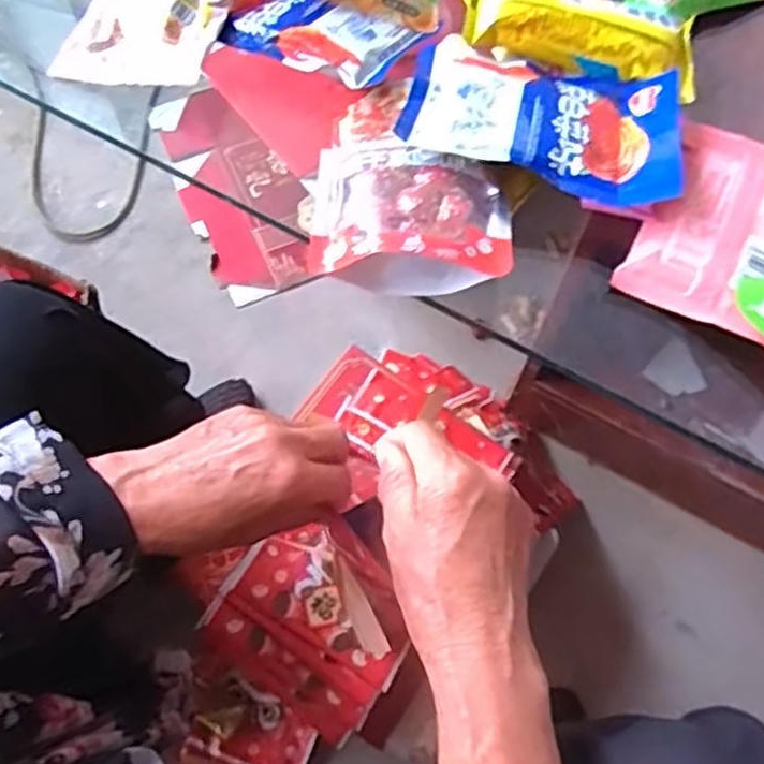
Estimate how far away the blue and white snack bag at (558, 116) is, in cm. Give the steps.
Opposite edges: (403, 106), (682, 152)
Physical size ≈ 18.1 cm
Size in the image = √((682 − 403)² + (152 − 106)²) = 283 px
Focal length ≈ 760 px
Depth = focal length × physical size / size in the image = 760 × 18.1 / 283 = 48.6 cm
